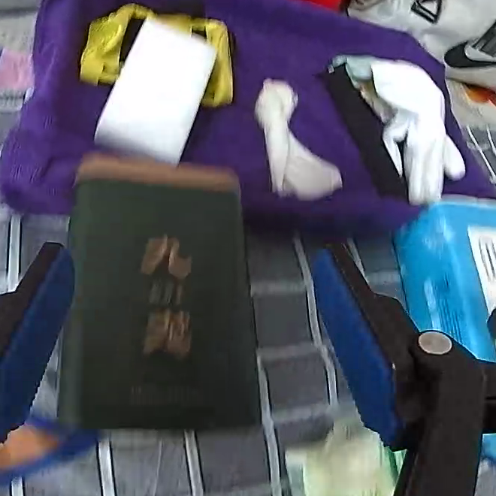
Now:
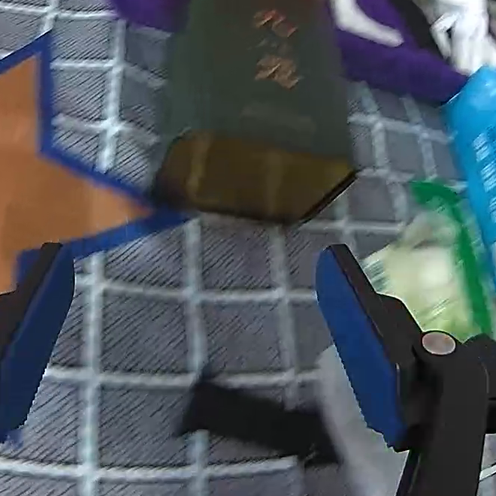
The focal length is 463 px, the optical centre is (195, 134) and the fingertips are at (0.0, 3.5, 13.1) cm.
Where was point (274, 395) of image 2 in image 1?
out of view
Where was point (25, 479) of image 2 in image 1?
out of view
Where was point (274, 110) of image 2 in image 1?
[163, 389]
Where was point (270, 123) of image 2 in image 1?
[159, 405]
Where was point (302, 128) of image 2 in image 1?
[194, 404]
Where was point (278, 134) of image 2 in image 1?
[168, 413]
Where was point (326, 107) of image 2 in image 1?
[222, 364]
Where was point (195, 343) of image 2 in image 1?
out of view
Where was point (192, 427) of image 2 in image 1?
out of view
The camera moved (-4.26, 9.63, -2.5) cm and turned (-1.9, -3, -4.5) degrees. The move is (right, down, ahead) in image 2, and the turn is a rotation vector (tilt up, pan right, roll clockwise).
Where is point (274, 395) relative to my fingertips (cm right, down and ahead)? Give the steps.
Same point in image 1: out of view, so can't triangulate
Depth by eye ≈ 17.1 cm
Right of the camera ≈ 3.3 cm
Down from the camera ≈ 11.0 cm
From the fingertips = (right, down, depth) - fingertips = (3.3, 11.0, 17.1) - (0.0, 3.5, 13.1) = (3.3, 7.5, 4.0) cm
If I closed now, would that point be between the fingertips? no
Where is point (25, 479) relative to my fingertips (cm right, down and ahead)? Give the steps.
Same point in image 1: out of view, so can't triangulate
Depth by eye ≈ 12.5 cm
Right of the camera ≈ -6.2 cm
Down from the camera ≈ 12.6 cm
From the fingertips = (right, down, depth) - fingertips = (-6.2, 12.6, 12.5) - (0.0, 3.5, 13.1) = (-6.2, 9.1, -0.6) cm
If I closed now, would that point be between the fingertips? no
